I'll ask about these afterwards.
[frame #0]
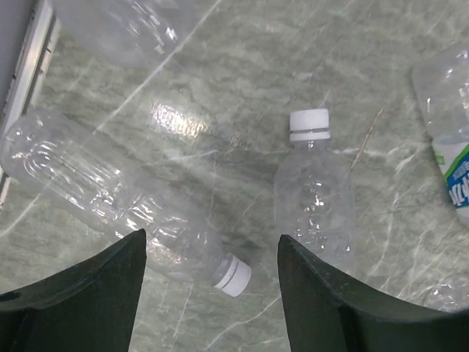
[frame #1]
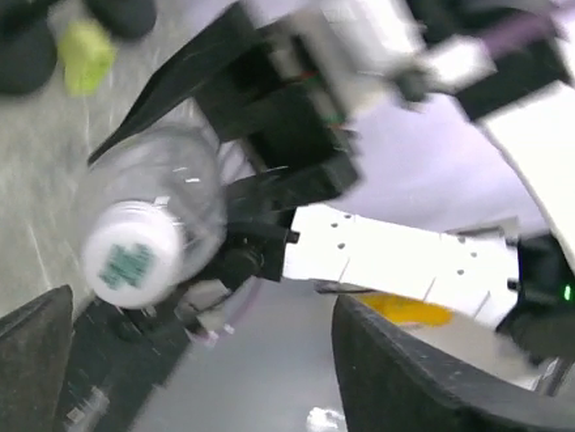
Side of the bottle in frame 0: left.
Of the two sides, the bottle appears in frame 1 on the left.
